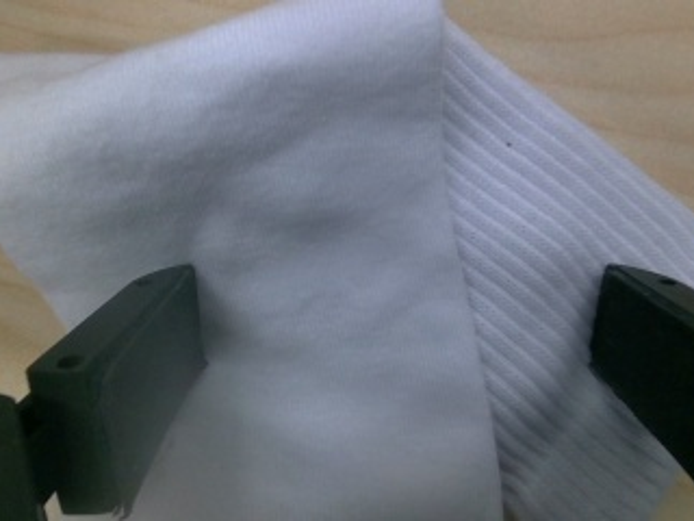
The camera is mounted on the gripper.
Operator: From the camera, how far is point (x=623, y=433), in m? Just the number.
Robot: 0.090
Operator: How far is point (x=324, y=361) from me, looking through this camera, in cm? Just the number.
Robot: 8.7
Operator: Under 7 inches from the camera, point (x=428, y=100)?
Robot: Yep
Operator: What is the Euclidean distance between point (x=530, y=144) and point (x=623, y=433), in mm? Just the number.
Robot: 60
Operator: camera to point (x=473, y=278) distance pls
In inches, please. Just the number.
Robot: 3.8
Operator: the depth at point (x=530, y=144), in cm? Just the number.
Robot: 9.6
